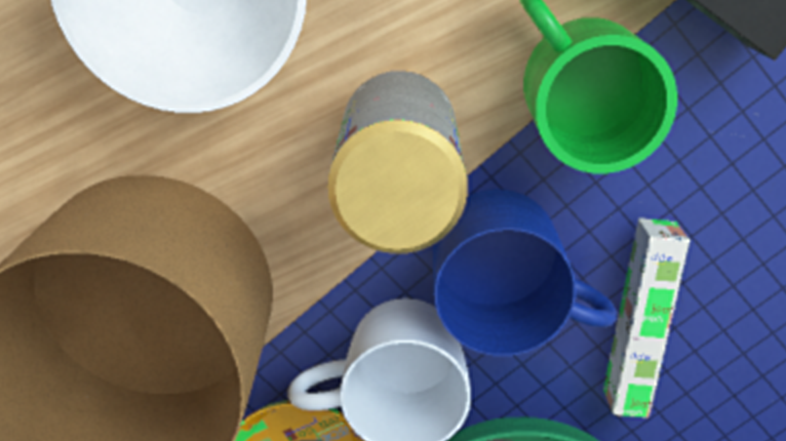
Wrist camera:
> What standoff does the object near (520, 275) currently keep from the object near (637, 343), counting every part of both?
~1.3 cm
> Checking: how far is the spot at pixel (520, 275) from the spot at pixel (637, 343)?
~8.1 cm
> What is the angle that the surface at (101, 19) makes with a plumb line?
~29°
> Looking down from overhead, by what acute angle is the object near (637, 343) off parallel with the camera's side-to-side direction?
~85°
